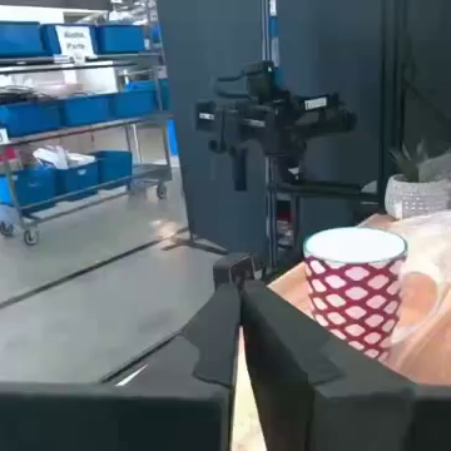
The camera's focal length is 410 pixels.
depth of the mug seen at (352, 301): 32.8 centimeters
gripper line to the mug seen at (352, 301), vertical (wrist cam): Down: 11.6 centimeters
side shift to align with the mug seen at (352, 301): Right: 11.3 centimeters
